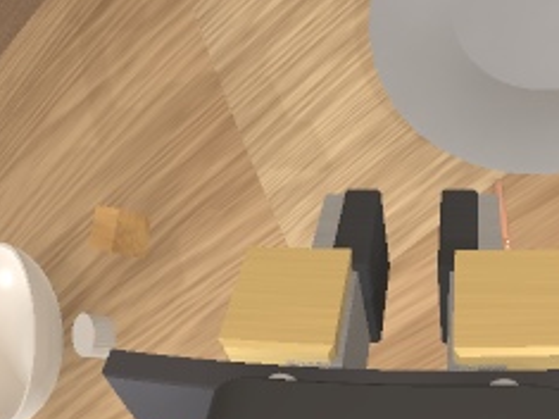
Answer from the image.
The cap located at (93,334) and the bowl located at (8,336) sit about 143 millimetres from each other.
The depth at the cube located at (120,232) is 388 millimetres.
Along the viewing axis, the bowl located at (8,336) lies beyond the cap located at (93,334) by 94 millimetres.
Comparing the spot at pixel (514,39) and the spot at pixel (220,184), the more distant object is the spot at pixel (220,184).
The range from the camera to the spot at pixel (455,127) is 266 millimetres.
